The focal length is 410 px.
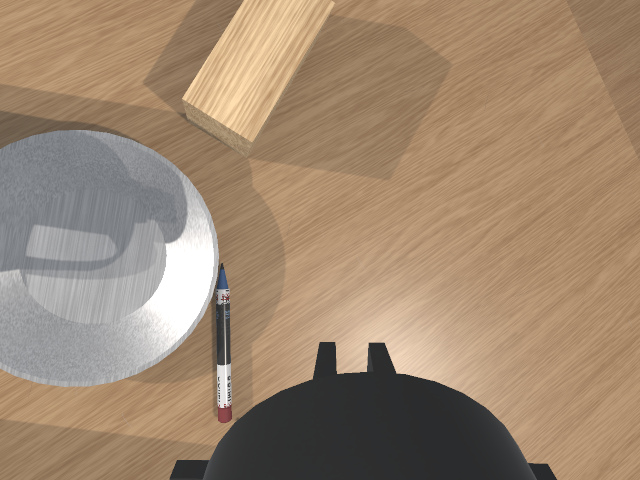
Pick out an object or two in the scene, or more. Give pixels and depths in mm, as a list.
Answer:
- pen [223, 348]: 274 mm
- block [253, 68]: 236 mm
- plate [74, 258]: 257 mm

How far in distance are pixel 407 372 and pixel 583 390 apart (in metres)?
0.17

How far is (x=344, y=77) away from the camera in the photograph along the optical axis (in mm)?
301

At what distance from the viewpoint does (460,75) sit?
324 millimetres

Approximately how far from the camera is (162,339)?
0.840 ft

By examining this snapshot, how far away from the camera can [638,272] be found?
371mm

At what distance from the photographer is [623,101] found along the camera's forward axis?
1.15m

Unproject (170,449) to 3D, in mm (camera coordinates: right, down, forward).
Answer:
(-100, 140, 276)

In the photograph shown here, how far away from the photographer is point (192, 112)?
0.24 m

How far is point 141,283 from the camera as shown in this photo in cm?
26.6

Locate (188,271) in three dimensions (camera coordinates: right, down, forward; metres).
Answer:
(-0.085, 0.020, 0.265)

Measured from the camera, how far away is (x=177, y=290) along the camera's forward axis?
10.45 inches

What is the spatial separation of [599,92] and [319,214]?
0.909 ft
